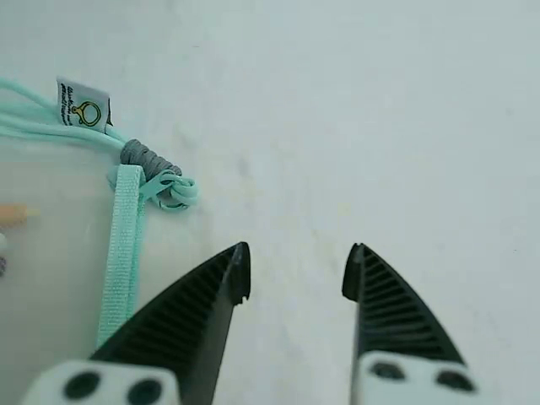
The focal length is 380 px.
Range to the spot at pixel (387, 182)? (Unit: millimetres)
236 millimetres.
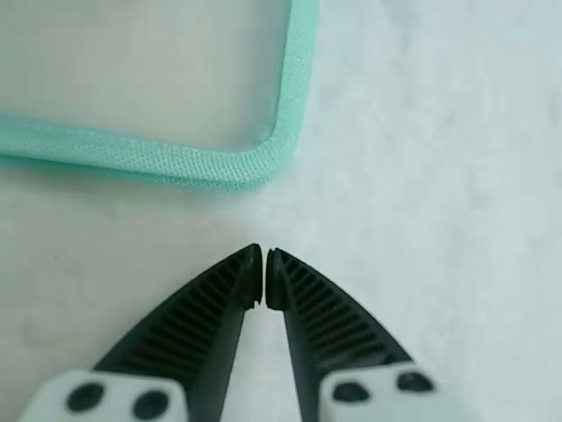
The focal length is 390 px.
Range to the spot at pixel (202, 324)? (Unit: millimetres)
99 millimetres.
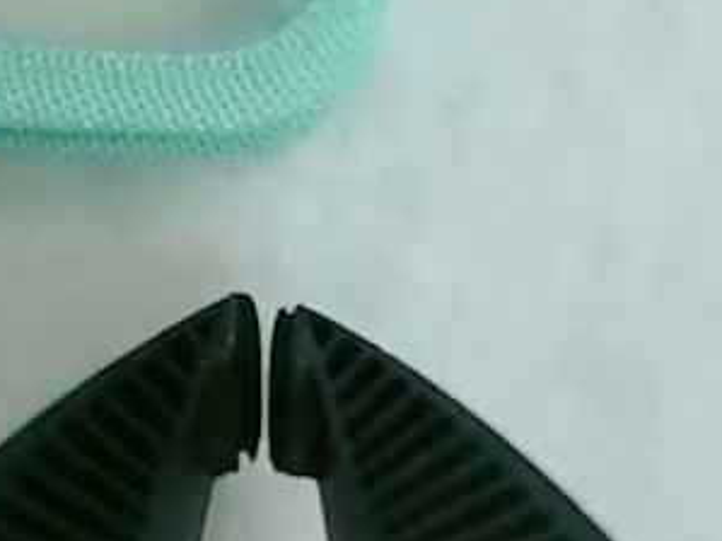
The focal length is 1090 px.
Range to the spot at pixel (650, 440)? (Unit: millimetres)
175 millimetres.
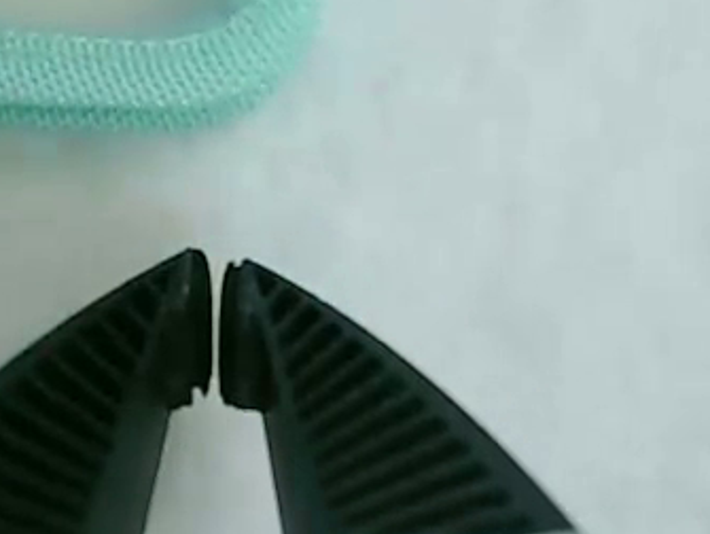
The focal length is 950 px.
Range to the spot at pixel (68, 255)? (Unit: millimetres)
159 millimetres.
